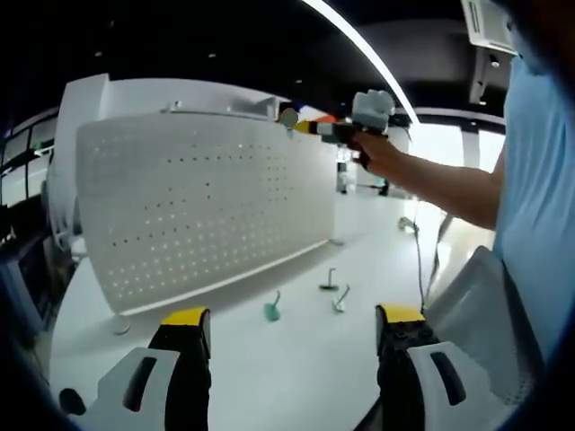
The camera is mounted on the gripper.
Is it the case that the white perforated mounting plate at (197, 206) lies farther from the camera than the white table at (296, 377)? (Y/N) Y.
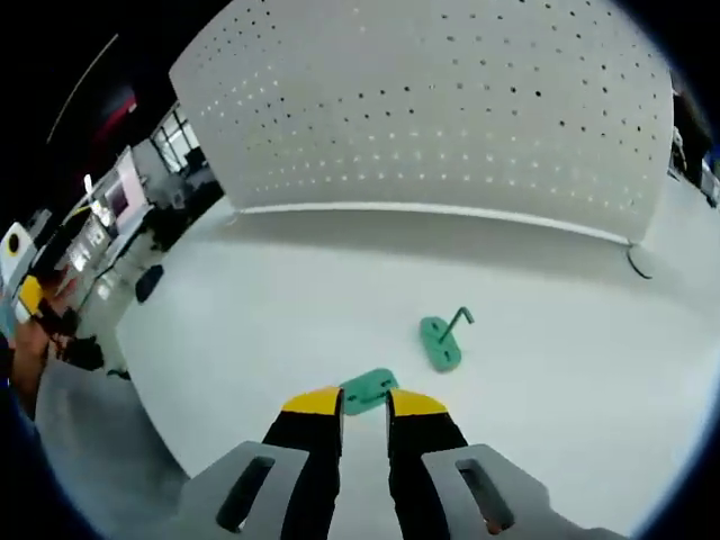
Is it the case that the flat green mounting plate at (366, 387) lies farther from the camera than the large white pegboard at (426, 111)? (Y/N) N.
